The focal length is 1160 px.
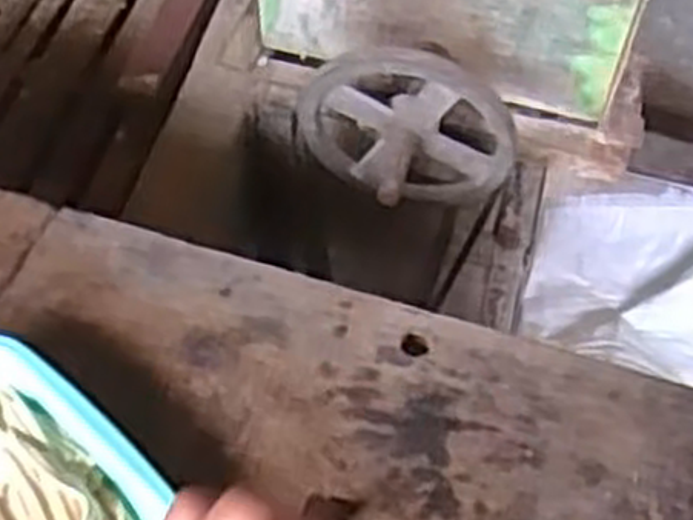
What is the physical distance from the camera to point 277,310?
808 millimetres

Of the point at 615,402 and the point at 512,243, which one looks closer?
the point at 615,402

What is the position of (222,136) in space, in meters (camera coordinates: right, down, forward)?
(-0.125, -0.125, 1.172)

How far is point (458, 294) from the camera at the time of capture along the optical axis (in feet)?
4.212

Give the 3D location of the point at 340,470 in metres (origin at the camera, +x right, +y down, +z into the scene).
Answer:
(-0.003, 0.131, 0.740)

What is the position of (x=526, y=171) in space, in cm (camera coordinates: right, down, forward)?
(18.1, -8.9, 114.9)

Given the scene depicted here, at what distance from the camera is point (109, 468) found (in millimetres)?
715

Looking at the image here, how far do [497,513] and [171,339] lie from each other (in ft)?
0.810

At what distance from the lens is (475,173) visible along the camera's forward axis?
1.090m

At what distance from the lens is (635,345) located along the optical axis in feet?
5.373

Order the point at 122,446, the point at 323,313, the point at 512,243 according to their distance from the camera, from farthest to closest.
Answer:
the point at 512,243, the point at 323,313, the point at 122,446

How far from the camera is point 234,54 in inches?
46.28

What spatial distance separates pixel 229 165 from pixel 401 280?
0.250 m

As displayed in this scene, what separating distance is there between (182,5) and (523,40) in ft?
1.700

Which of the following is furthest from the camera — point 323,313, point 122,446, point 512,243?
point 512,243

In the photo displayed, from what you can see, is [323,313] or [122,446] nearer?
[122,446]

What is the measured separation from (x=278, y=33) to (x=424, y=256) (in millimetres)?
305

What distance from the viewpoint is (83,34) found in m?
1.497

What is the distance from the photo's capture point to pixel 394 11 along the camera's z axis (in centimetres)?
107.6

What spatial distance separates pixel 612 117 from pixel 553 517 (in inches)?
20.21

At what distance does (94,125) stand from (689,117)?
3.806 feet

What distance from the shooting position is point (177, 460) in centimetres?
74.5
